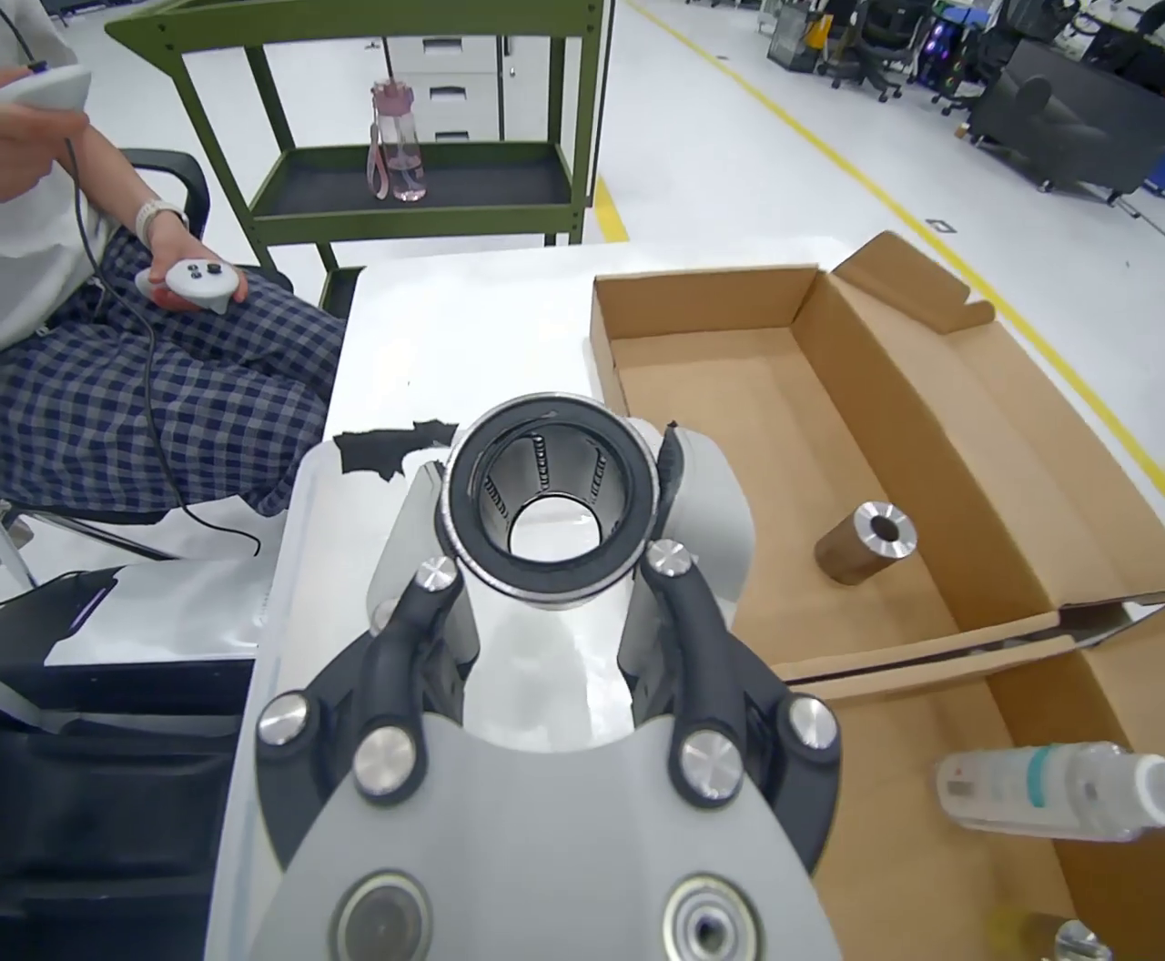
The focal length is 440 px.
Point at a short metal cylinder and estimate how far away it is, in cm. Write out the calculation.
Position in the image: (865, 543)
Edge pixels: (819, 566), (908, 517)
Size in pixels = sqrt((908 - 819)**2 + (566 - 517)**2) = 102 px
True size ~ 6.3 cm
Depth = focal length * true size / size in pixels = 440 * 6.3 / 102 = 27.2 cm
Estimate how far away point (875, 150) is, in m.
2.330
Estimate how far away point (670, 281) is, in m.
0.378
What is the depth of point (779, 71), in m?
3.131
